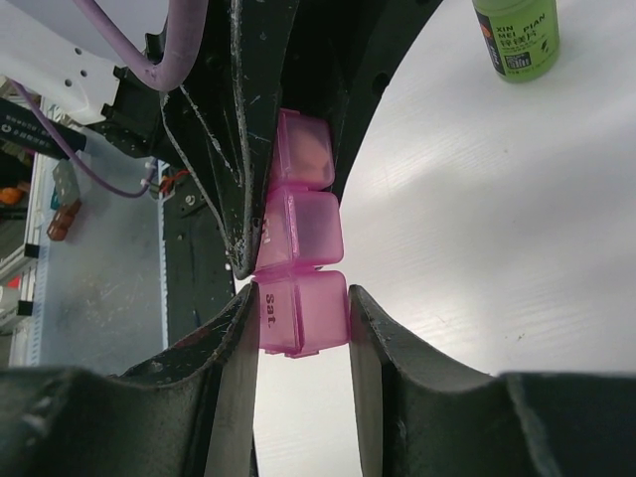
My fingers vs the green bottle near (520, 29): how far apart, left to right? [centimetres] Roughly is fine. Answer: 15 to the right
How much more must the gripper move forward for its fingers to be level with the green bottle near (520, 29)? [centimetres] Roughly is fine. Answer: 21
